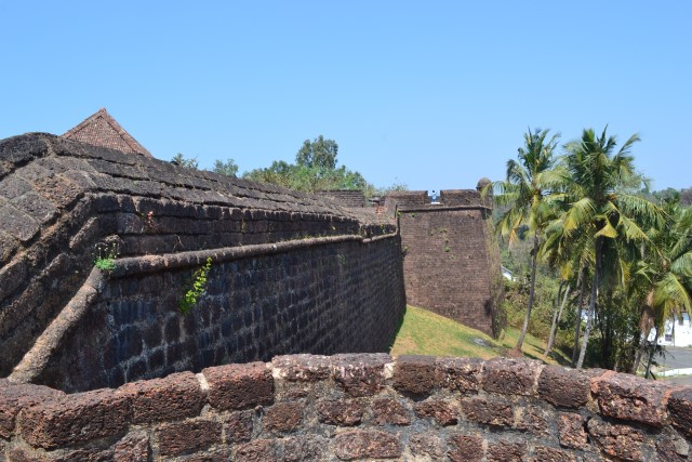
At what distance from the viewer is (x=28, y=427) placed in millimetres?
2404

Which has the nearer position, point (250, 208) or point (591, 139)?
point (250, 208)

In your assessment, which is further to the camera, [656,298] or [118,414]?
[656,298]

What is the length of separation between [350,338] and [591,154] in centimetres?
1068

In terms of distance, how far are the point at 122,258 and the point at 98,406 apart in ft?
5.59

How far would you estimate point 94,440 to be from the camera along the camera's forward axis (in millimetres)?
2490

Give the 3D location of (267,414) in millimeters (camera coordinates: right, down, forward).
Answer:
(-412, 965, 3107)

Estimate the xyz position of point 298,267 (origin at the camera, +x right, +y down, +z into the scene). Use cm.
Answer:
(-61, 48, 768)

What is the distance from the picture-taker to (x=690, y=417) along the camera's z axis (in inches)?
105

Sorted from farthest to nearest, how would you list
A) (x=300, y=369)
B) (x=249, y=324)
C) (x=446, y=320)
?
(x=446, y=320) > (x=249, y=324) > (x=300, y=369)

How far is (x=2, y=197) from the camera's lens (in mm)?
3551

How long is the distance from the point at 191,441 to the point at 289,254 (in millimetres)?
4510

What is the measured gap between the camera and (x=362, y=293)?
1252cm

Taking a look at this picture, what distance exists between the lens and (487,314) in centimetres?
2423

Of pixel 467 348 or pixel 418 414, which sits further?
pixel 467 348

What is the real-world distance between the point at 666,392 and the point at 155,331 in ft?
10.9

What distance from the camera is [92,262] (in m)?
3.77

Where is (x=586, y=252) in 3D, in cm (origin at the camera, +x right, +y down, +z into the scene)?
(771, 69, 1895)

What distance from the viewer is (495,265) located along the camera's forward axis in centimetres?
2652

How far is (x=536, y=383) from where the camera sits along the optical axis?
3107 millimetres

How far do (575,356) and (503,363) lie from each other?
22857 millimetres

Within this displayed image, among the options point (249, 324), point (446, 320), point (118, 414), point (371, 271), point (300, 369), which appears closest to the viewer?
point (118, 414)

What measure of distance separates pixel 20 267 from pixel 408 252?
22144 mm
